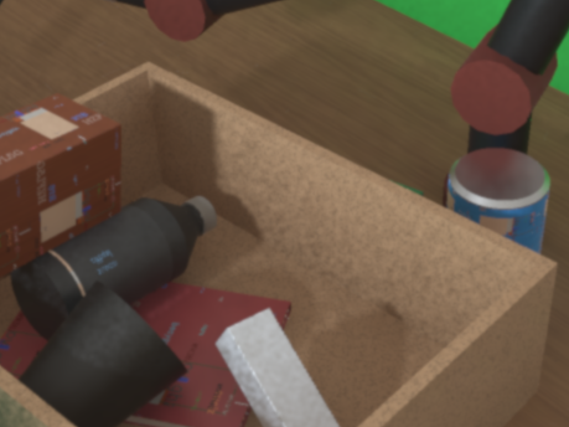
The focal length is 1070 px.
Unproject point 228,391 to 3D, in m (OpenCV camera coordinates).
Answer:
(-0.039, 0.125, 0.757)

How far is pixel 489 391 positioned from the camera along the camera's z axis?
0.69 metres

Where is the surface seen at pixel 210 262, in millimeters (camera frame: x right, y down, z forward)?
(-61, 40, 883)

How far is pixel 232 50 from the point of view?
1.16 meters

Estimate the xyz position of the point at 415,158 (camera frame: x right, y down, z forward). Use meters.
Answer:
(0.122, -0.051, 0.993)

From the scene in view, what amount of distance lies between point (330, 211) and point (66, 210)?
19.6 cm

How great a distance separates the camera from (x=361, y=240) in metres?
0.81

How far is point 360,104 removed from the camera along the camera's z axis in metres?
1.07

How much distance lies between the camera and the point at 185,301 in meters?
0.83

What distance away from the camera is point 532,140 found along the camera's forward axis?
100.9 centimetres

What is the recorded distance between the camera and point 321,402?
70.5 centimetres

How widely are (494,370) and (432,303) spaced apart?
111 millimetres

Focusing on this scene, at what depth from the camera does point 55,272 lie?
75.2 cm

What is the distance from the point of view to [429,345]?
0.80 metres
